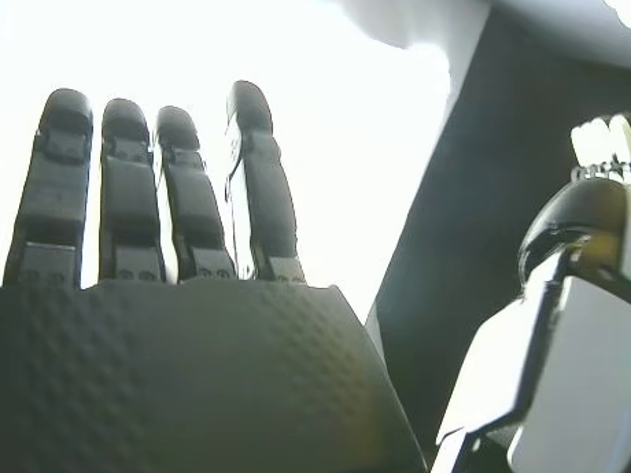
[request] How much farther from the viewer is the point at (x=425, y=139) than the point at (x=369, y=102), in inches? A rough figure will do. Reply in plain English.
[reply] Relative to the camera, the point at (x=425, y=139) is deeper than the point at (x=369, y=102) by 4in.
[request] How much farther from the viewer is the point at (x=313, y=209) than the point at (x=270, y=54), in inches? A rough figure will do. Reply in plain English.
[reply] Relative to the camera, the point at (x=313, y=209) is deeper than the point at (x=270, y=54) by 5in.
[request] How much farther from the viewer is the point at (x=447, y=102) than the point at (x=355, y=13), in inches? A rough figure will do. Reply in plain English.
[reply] Relative to the camera, the point at (x=447, y=102) is deeper than the point at (x=355, y=13) by 7in.
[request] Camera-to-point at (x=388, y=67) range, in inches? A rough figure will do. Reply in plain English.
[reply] The point at (x=388, y=67) has a depth from the camera of 24in.
